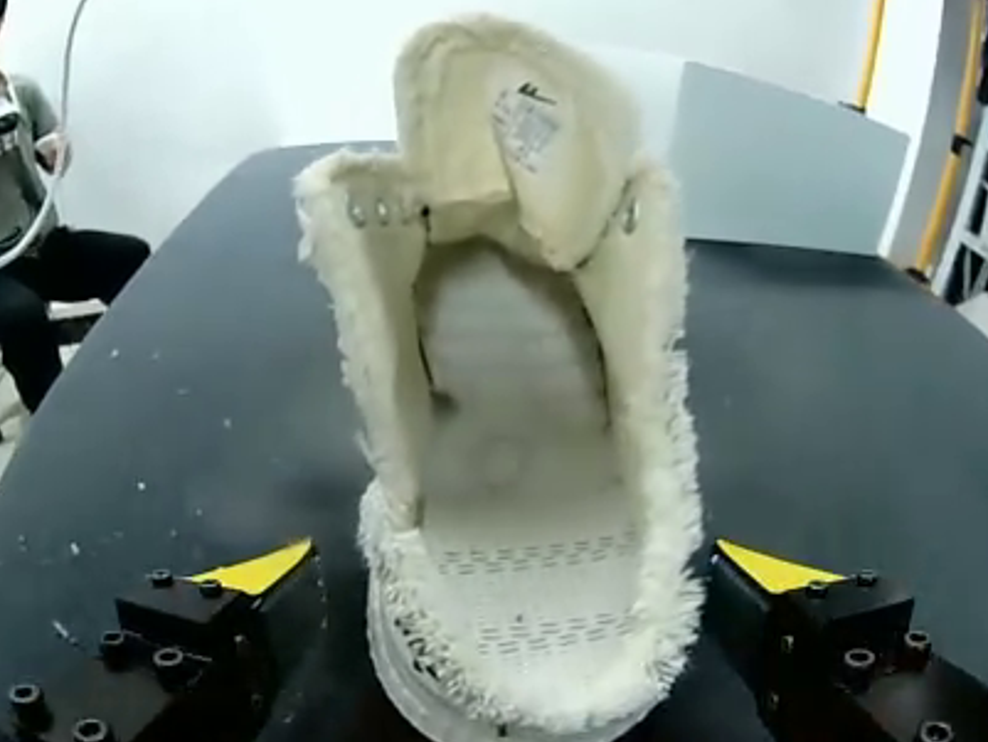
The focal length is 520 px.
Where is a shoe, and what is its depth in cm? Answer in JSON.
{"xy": [518, 523], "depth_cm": 14.4}
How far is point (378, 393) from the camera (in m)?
0.11
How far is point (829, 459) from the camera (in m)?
0.19
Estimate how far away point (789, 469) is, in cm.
18.5
